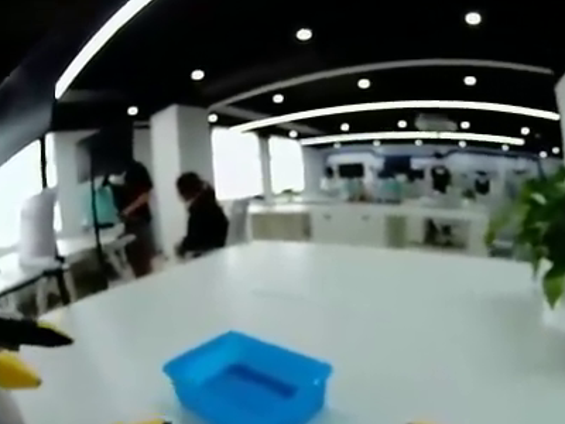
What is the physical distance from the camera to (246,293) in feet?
2.278

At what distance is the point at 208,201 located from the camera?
2005mm

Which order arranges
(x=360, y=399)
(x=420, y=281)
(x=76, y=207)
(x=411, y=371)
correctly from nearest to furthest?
(x=360, y=399) < (x=411, y=371) < (x=420, y=281) < (x=76, y=207)

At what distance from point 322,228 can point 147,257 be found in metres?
1.686

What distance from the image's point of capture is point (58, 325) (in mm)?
530

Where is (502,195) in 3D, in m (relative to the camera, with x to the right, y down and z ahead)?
(2.073, -0.283, 2.310)

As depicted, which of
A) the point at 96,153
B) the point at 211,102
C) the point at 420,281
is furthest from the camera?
the point at 211,102

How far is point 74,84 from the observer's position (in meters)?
2.749

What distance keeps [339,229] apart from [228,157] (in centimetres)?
287.2

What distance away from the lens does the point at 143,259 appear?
2.436 meters

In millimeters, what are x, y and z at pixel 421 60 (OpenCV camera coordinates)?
(1642, -1967, 3065)

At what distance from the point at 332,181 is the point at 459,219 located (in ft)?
10.453

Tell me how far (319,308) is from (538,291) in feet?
1.955

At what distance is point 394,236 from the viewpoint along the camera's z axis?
9.608ft

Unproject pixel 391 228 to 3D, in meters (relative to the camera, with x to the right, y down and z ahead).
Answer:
(1.083, 0.131, 2.836)

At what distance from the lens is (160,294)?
716 millimetres

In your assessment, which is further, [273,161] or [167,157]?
[273,161]

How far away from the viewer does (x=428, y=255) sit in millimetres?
973

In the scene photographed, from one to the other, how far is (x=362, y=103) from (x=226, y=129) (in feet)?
7.487

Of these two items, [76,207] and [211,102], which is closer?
[76,207]

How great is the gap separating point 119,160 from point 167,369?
188.6 cm

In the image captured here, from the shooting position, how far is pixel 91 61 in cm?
250.4

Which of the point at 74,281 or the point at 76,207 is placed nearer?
the point at 74,281
